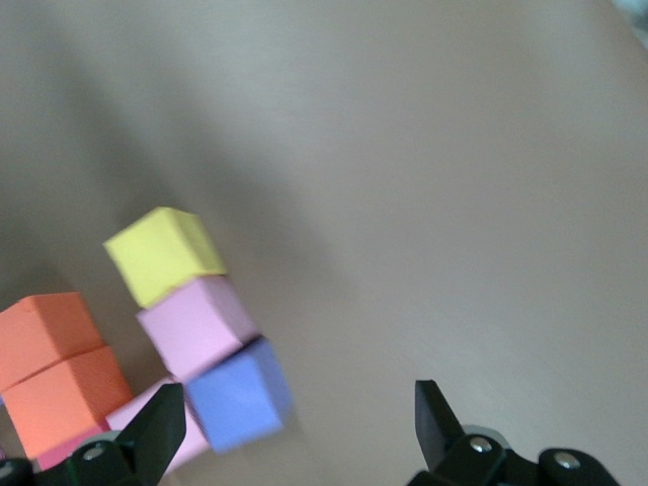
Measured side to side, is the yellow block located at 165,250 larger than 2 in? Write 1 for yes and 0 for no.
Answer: 1
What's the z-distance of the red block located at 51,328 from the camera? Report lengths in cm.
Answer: 32.8
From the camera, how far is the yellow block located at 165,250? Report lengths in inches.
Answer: 12.8
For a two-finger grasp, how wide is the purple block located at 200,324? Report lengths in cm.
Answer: 8.6
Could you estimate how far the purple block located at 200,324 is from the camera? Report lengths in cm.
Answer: 30.6
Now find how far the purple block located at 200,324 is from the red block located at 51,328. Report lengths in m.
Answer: 0.137
